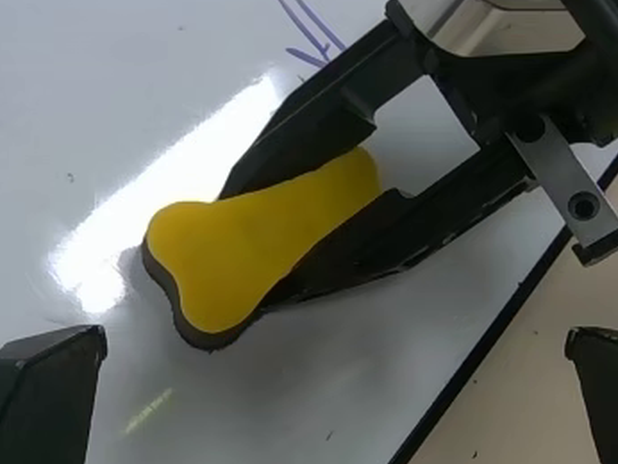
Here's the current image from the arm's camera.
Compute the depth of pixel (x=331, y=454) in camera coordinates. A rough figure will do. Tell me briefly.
The camera is 18 cm from pixel (x=331, y=454).
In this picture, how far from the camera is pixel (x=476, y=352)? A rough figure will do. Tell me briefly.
I'd estimate 21 cm.
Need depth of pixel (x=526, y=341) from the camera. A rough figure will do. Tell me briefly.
Maybe 22 cm.
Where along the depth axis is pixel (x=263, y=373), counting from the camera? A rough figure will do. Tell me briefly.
Roughly 18 cm.
